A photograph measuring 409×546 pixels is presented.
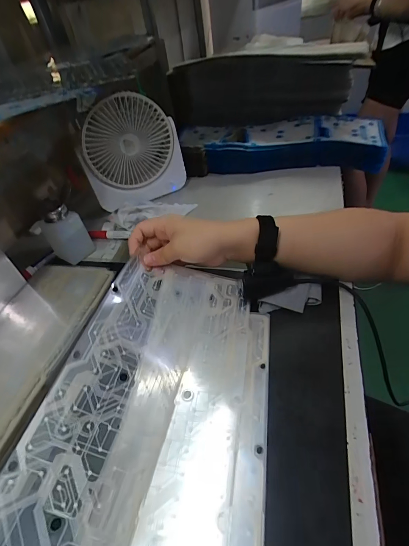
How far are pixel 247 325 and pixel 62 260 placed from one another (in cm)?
35.7

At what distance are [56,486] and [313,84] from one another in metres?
0.840

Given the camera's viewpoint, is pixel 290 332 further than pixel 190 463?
Yes

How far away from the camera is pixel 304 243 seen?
387 mm

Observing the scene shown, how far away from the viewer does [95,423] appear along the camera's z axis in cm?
29.0

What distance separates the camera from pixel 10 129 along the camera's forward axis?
0.310 meters

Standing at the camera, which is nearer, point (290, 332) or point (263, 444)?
point (263, 444)

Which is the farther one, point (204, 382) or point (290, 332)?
point (290, 332)

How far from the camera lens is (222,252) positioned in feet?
1.283

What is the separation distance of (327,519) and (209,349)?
187mm

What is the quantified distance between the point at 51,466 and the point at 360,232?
42.0cm

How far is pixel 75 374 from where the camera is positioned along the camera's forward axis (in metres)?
0.303

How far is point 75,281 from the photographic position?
0.450m

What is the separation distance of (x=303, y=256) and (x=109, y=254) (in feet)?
1.106

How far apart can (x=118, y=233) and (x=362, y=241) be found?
40.7 centimetres

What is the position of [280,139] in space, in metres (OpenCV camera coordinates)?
(0.171, -0.299, 0.672)

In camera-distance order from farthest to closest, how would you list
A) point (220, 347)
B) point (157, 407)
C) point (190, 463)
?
point (220, 347) → point (157, 407) → point (190, 463)

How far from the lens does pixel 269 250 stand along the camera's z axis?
385 millimetres

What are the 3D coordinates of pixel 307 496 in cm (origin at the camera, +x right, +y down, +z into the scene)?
(8.8, 19.1, 25.7)

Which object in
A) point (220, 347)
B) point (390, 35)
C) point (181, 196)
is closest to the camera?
point (220, 347)

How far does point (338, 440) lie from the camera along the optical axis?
0.280 m

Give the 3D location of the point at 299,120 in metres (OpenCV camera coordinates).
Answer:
(0.224, -0.359, 0.704)

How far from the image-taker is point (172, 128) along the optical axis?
22.64 inches
